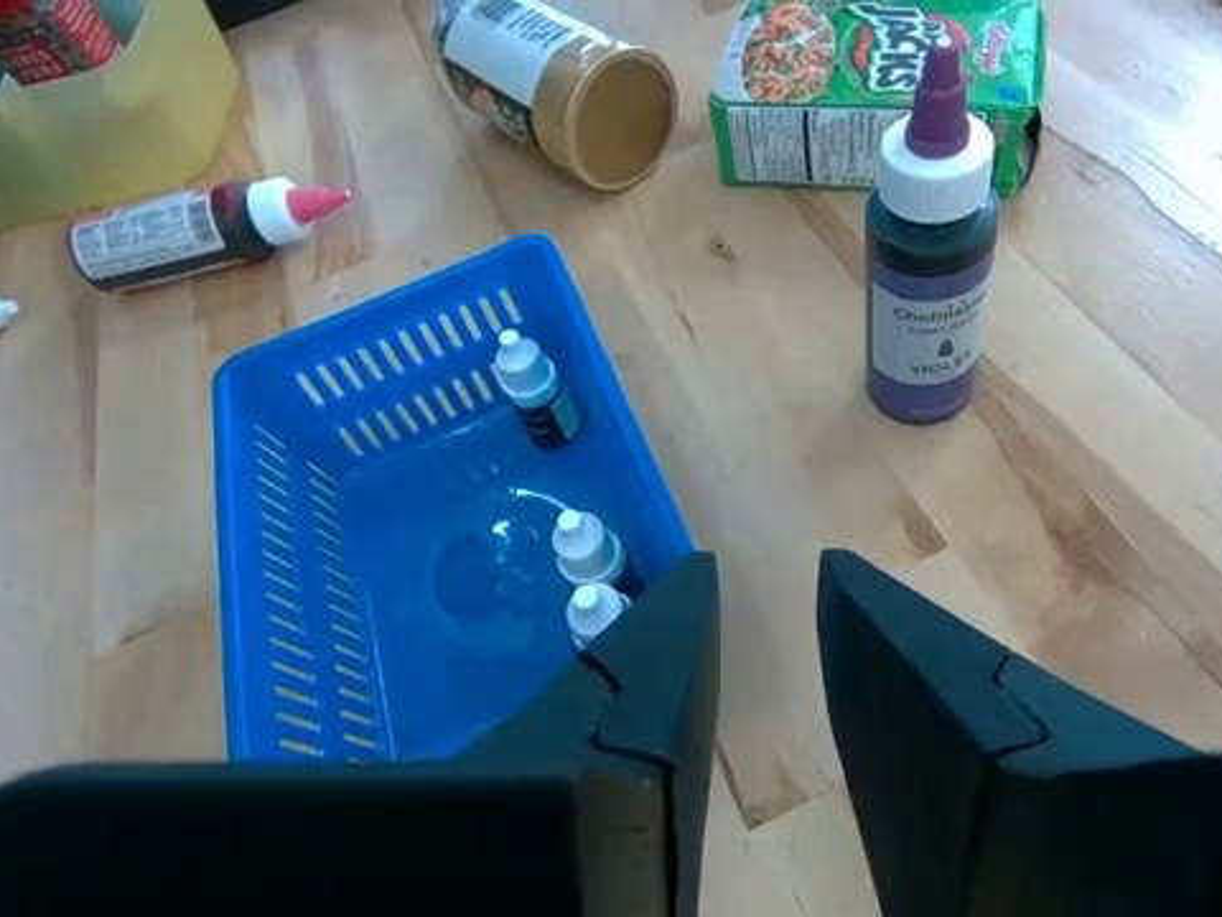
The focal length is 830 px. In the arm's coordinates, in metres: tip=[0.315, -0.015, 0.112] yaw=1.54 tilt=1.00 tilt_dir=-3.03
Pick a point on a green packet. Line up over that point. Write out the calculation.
Green packet: pixel (815, 85)
Going straight down, the gripper lands at: (857, 808)
Offset right in the picture ≈ 0.013 m, ignoring height (the point only appears left of the landing spot because of the viewpoint)
Offset up in the picture ≈ 0.248 m
Picture right, in the arm's axes = (cos(yaw), sin(yaw)) = (cos(1.54), sin(1.54)) = (0.031, 1.000)
Picture up, in the arm's axes = (-sin(yaw), cos(yaw)) = (-1.000, 0.031)
Move = offset right · picture right + offset up · picture up = 0.013 · (0.031, 1.000) + 0.248 · (-1.000, 0.031) = (-0.248, 0.021) m
New position = tip + move = (0.315, -0.015) + (-0.248, 0.021) = (0.067, 0.006) m
Length of the move = √((-0.248)² + 0.021²) = 0.249 m
Lined up to begin with (within 0.02 m)? 0.249 ≥ 0.02, so no
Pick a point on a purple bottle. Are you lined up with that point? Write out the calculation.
Purple bottle: pixel (933, 202)
Going straight down, the gripper lands at: (857, 808)
Offset right in the picture ≈ 0.036 m
Offset up in the picture ≈ 0.117 m
Picture right, in the arm's axes = (cos(yaw), sin(yaw)) = (cos(1.54), sin(1.54)) = (0.031, 1.000)
Picture up, in the arm's axes = (-sin(yaw), cos(yaw)) = (-1.000, 0.031)
Move = offset right · picture right + offset up · picture up = 0.036 · (0.031, 1.000) + 0.117 · (-1.000, 0.031) = (-0.116, 0.040) m
New position = tip + move = (0.315, -0.015) + (-0.116, 0.040) = (0.199, 0.025) m
Length of the move = √((-0.116)² + 0.040²) = 0.123 m
Lined up (within 0.02 m)? 0.123 ≥ 0.02, so no
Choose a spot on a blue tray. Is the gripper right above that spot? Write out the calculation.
Blue tray: pixel (390, 487)
Going straight down, the gripper lands at: (857, 808)
Offset right in the picture ≈ -0.148 m
Offset up in the picture ≈ 0.108 m
Picture right, in the arm's axes = (cos(yaw), sin(yaw)) = (cos(1.54), sin(1.54)) = (0.031, 1.000)
Picture up, in the arm's axes = (-sin(yaw), cos(yaw)) = (-1.000, 0.031)
Move = offset right · picture right + offset up · picture up = -0.148 · (0.031, 1.000) + 0.108 · (-1.000, 0.031) = (-0.113, -0.145) m
New position = tip + move = (0.315, -0.015) + (-0.113, -0.145) = (0.202, -0.160) m
Length of the move = √((-0.113)² + (-0.145)²) = 0.184 m
Lined up (within 0.02 m)? 0.184 ≥ 0.02, so no
